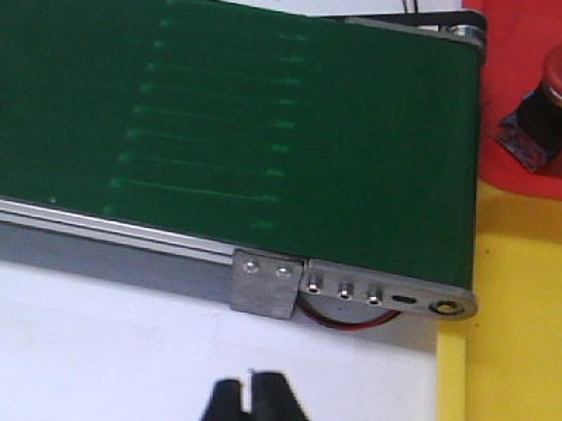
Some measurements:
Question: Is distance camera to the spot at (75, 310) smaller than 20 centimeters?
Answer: no

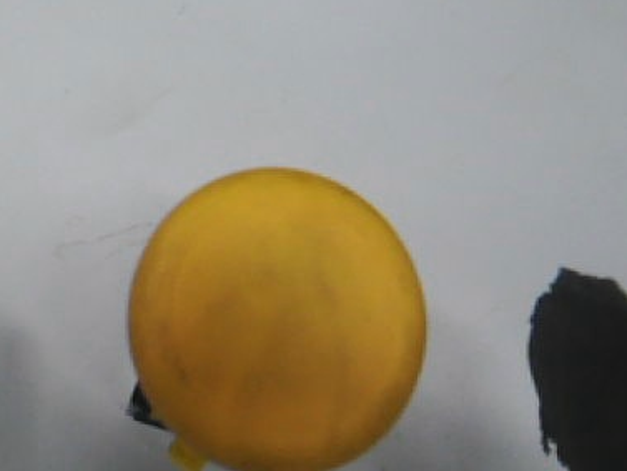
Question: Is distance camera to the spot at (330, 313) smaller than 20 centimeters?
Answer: yes

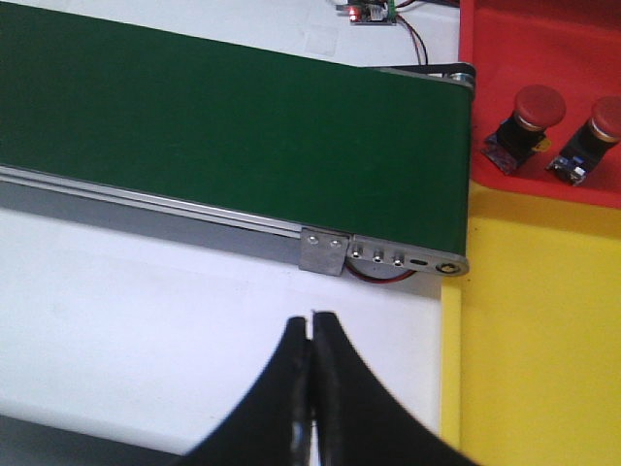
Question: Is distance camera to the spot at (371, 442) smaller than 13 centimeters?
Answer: yes

